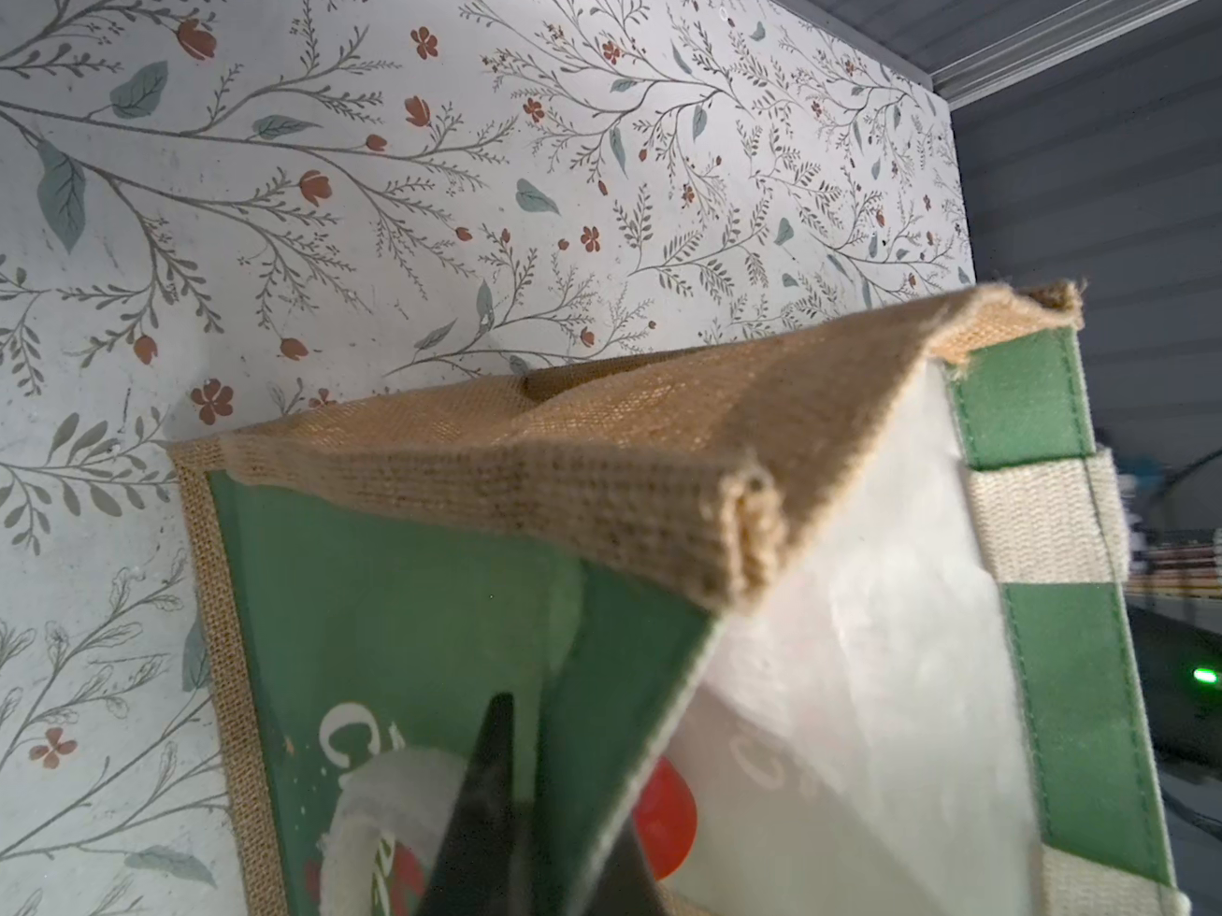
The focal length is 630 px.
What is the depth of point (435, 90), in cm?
35.2
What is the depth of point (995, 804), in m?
0.236
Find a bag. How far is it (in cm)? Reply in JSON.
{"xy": [826, 504], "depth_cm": 5.7}
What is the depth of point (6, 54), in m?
0.242
